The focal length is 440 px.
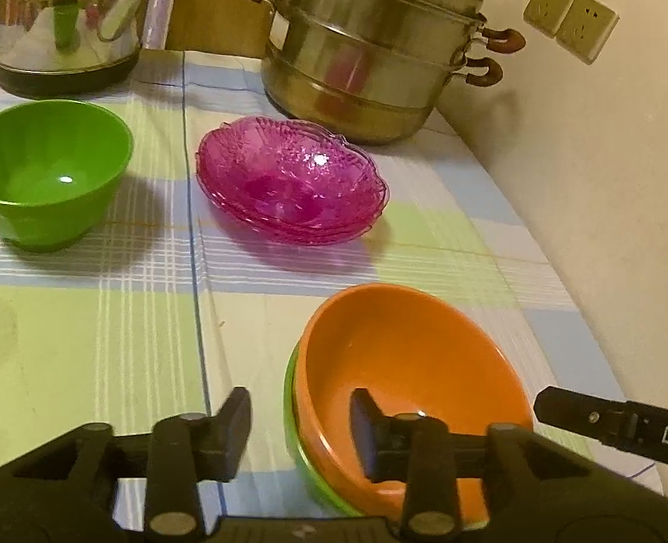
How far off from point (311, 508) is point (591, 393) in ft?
1.150

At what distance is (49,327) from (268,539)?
0.960 ft

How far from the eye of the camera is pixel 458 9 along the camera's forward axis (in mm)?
459

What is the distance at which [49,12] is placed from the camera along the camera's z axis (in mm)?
369

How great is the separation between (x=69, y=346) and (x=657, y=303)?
0.593 m

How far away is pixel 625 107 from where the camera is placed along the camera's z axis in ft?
1.487

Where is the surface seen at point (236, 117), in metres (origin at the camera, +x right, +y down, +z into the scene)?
(-0.124, -0.201, 0.540)

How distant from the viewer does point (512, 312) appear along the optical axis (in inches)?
18.30

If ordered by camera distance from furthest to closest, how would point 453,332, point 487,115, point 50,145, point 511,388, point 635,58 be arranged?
1. point 487,115
2. point 635,58
3. point 50,145
4. point 453,332
5. point 511,388

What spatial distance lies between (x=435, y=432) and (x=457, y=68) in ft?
1.821

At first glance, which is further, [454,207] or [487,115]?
[487,115]

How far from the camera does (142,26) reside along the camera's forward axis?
0.500 metres

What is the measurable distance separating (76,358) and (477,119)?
0.707 m

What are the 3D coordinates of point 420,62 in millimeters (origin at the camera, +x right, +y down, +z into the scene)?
(109, -257, 495)

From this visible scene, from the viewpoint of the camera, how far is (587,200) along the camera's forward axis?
52.1 cm

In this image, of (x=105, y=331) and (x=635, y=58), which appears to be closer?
(x=105, y=331)

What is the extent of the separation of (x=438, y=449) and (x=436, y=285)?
0.371 meters

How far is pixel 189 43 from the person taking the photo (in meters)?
0.637

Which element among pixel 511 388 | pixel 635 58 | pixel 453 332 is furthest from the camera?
pixel 635 58

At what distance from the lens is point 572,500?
0.060 meters

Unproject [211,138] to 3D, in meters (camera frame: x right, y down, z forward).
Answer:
(-0.117, -0.130, 0.405)

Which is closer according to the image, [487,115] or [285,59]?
[285,59]

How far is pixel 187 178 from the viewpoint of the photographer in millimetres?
433
